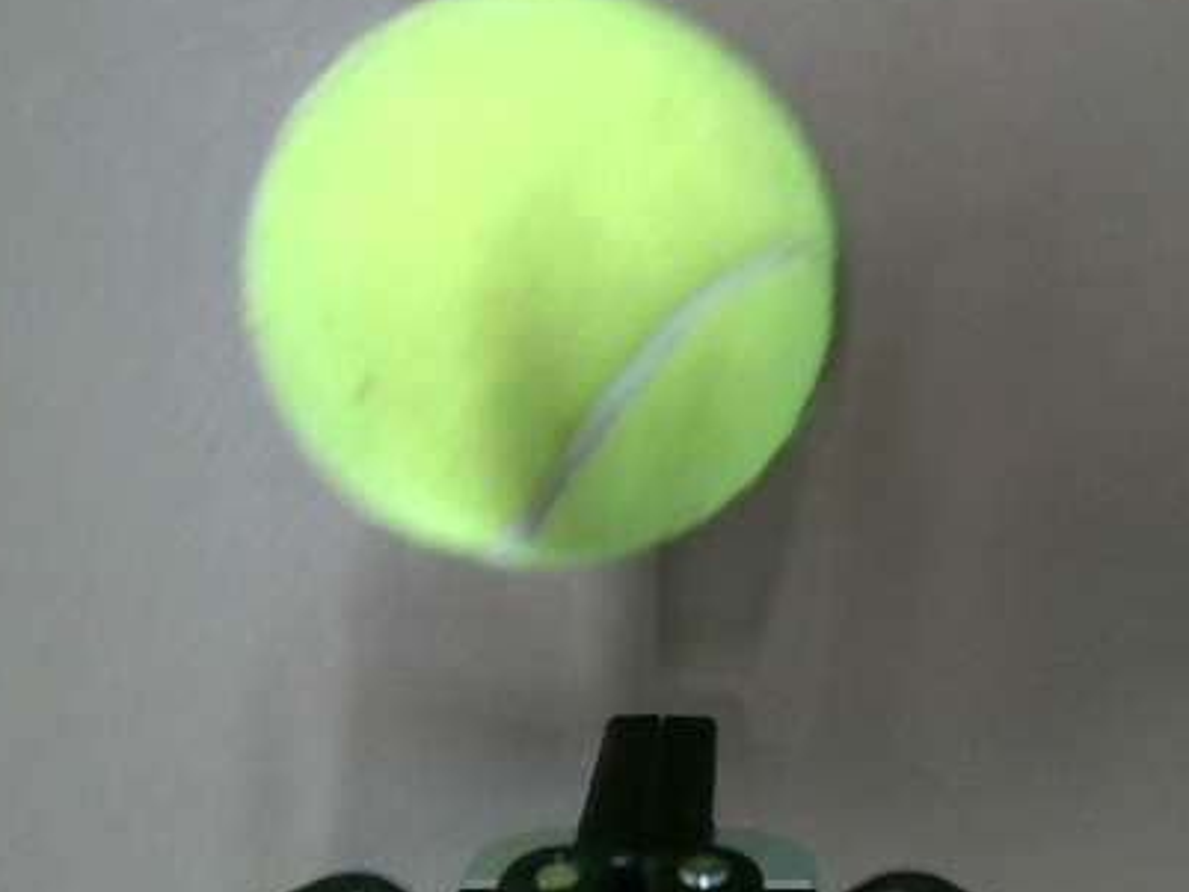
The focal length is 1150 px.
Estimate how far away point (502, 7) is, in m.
0.13
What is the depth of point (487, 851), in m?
0.15
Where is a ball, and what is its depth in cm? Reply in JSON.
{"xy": [538, 262], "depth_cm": 12.3}
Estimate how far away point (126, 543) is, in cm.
16.3
